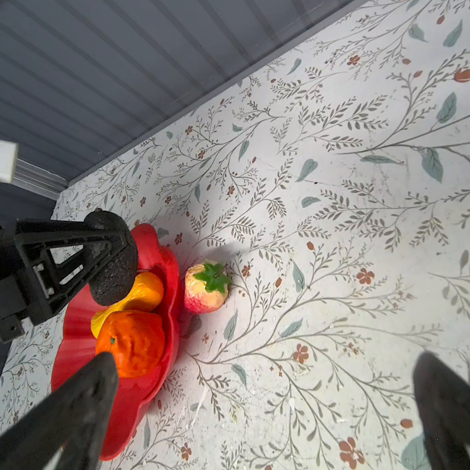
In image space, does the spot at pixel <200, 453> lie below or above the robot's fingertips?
Below.
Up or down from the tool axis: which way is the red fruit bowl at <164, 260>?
Down.
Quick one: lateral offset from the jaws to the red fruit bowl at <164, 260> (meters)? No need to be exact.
0.13 m left.
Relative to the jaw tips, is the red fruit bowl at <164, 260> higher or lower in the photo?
Higher.
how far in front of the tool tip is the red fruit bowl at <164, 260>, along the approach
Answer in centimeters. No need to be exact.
25 cm.
